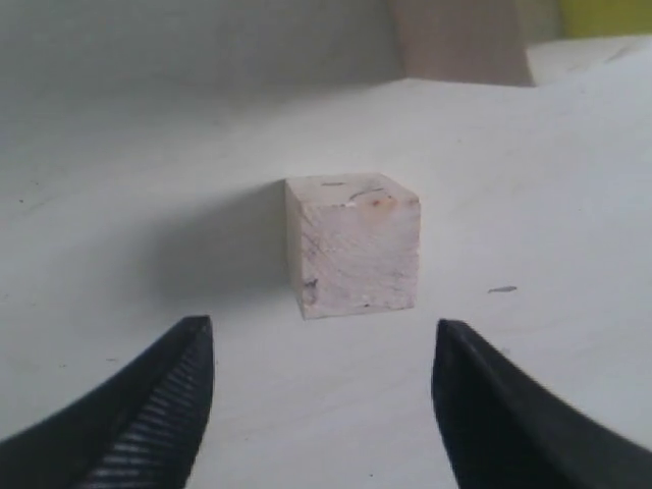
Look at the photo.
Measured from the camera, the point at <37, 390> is 7.6 in away.
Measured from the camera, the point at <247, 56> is 6.9 in away.
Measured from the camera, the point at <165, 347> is 3.8 in away.
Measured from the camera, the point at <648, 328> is 9.9 in away.
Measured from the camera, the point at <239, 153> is 7.2 in away.
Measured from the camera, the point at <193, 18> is 6.6 in away.
